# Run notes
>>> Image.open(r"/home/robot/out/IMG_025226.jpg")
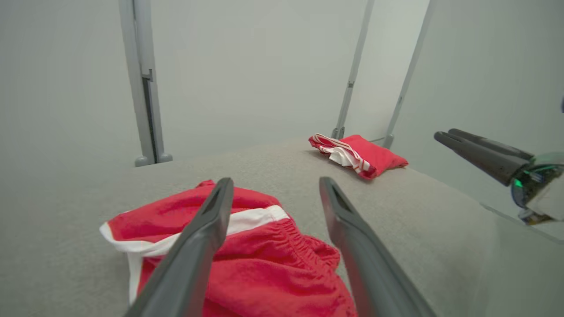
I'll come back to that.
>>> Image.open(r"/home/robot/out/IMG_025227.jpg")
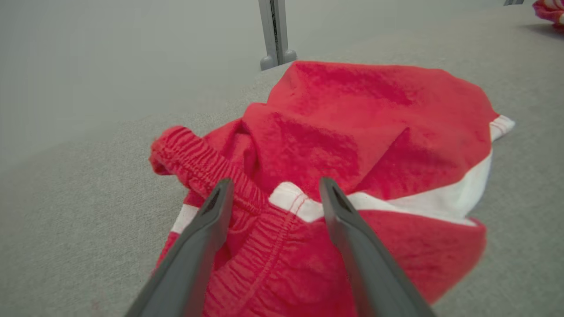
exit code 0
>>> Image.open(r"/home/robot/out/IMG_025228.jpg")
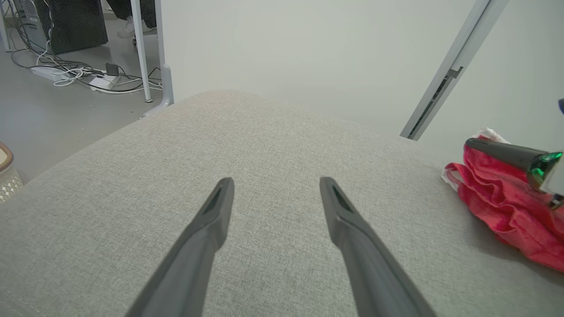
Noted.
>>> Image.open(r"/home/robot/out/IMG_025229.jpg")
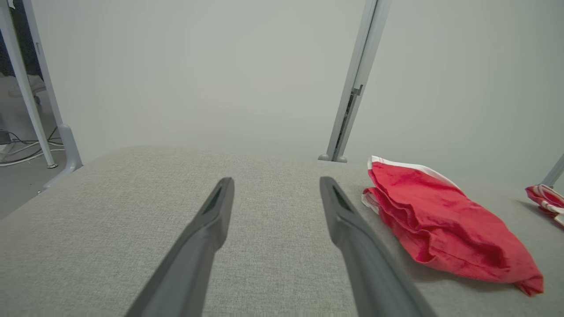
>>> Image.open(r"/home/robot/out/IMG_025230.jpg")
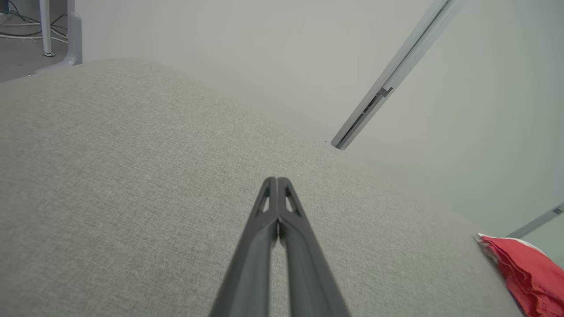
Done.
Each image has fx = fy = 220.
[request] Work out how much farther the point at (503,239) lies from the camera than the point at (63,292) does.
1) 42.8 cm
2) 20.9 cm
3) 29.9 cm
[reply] 3
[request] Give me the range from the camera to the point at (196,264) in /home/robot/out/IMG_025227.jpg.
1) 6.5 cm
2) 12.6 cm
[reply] 1
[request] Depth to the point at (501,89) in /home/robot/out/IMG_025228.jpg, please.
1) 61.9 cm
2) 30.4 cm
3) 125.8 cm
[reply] 1
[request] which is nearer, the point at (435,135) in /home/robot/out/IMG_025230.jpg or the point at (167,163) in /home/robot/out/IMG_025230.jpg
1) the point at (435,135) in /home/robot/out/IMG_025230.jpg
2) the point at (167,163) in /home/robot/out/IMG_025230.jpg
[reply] 2
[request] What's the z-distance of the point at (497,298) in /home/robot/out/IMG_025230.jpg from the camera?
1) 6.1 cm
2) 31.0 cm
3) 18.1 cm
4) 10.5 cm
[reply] 2
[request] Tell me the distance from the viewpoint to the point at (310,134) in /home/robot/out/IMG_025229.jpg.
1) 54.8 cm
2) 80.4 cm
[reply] 2
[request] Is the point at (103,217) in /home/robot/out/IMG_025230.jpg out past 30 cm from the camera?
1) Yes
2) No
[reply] 2
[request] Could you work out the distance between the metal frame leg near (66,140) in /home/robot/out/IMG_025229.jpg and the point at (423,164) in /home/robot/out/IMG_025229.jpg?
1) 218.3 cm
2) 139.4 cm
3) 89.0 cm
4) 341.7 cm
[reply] 2
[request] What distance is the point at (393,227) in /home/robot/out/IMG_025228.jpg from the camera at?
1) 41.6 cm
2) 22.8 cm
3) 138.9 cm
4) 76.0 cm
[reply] 2
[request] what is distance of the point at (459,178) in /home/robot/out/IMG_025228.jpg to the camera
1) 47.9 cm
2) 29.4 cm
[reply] 2
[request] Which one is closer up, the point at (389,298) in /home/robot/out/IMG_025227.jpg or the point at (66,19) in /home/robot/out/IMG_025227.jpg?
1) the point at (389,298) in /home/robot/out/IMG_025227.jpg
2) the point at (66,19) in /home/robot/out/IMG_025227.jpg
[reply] 1
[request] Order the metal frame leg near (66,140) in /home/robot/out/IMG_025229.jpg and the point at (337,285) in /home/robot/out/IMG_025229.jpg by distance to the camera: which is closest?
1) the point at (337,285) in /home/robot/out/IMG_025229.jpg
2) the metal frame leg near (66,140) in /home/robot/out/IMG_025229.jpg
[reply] 1
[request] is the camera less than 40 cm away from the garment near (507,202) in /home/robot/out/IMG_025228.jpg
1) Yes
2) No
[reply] 1
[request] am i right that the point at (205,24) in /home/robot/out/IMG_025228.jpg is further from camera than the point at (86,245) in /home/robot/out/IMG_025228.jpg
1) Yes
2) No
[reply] 1
